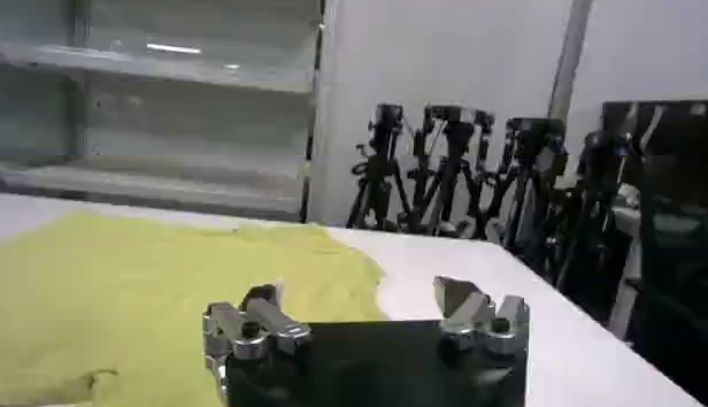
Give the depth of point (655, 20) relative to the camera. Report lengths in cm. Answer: Relative to the camera, point (655, 20) sits at a depth of 167.9 cm.
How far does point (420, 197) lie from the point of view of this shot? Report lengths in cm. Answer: Seen from the camera, point (420, 197) lies at a depth of 133.4 cm.
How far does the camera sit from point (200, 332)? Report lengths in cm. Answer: Seen from the camera, point (200, 332) lies at a depth of 35.8 cm.
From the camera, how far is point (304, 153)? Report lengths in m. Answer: Point (304, 153) appears at a camera distance of 1.531 m.
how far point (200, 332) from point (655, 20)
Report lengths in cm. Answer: Taking depth into account, point (200, 332) and point (655, 20) are 219.2 cm apart.
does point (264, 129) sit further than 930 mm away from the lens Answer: yes
